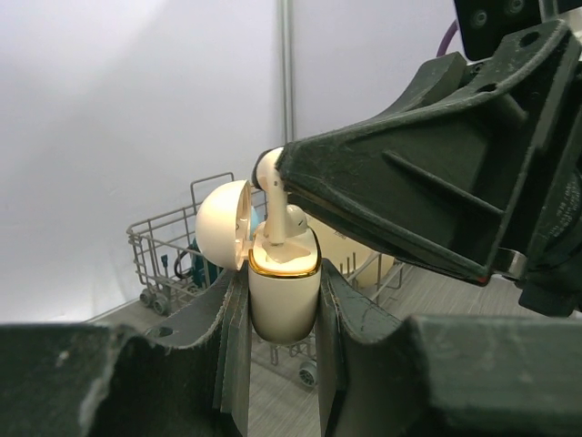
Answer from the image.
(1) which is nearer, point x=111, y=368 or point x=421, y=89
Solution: Point x=111, y=368
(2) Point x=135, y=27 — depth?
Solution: 64.9 cm
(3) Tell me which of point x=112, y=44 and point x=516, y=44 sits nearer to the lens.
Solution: Point x=516, y=44
